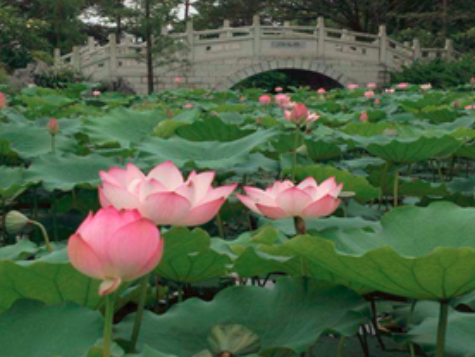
The range from the camera to the pink lotus flower near (164, 194) is 1.43 m.
Between the green lotus leaf near (450, 245) and the lotus seed pod near (233, 340), the lens is nearest to the lotus seed pod.
Of the two, pixel (437, 278) and pixel (107, 250), the one nearest the camera is pixel (107, 250).
Taking depth into account, the pink lotus flower near (164, 194) and the lotus seed pod near (233, 340) are 0.25 m apart.
The distance from the camera to pixel (302, 273) is 1.70 m.
The depth at pixel (429, 230) is 1.77 m.
The segment joining the green lotus leaf near (450, 245) and pixel (302, 273) has a length of 0.28 m.
